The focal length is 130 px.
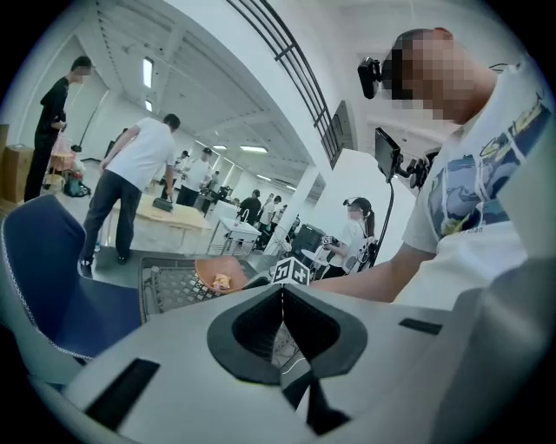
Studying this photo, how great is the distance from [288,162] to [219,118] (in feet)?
8.012

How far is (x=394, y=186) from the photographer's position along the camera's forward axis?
100.30 inches

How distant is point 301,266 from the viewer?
308 mm

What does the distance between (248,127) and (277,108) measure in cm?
177.7

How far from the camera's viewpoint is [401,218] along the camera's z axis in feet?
7.751

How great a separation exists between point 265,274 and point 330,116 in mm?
3877

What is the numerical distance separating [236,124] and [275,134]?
3.415 feet

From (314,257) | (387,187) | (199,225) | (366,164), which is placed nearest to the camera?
(199,225)

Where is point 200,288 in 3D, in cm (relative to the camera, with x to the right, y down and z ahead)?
(-33.8, 29.2, 47.5)

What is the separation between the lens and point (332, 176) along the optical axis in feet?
11.306

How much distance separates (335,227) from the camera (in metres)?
3.089

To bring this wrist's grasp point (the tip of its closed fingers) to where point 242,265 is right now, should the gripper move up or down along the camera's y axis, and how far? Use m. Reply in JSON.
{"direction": "down", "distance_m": 0.245}

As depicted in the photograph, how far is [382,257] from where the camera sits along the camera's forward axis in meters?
2.429

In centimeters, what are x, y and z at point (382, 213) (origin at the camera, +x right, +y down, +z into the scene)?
(240.1, -15.3, 260.2)

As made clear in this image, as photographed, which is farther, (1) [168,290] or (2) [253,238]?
(2) [253,238]

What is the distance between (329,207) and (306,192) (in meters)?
0.794

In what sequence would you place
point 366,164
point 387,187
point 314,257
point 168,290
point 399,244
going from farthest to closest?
point 366,164 > point 387,187 > point 399,244 > point 314,257 > point 168,290

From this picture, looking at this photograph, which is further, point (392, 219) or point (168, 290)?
point (392, 219)

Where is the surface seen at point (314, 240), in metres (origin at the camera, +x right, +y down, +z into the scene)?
(0.748, 0.442, 2.771)

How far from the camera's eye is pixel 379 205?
267.2 centimetres

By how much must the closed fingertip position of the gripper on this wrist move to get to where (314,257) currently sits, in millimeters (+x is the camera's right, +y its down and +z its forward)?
(525, 530, 1838)

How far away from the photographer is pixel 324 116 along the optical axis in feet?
8.335

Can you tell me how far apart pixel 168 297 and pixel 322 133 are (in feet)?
12.028

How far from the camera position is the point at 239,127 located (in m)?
3.191

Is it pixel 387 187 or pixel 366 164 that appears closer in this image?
pixel 387 187

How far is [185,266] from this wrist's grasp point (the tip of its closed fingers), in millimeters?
652

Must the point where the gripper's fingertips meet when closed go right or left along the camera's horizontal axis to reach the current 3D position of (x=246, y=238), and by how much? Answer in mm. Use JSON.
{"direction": "left", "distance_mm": 618}
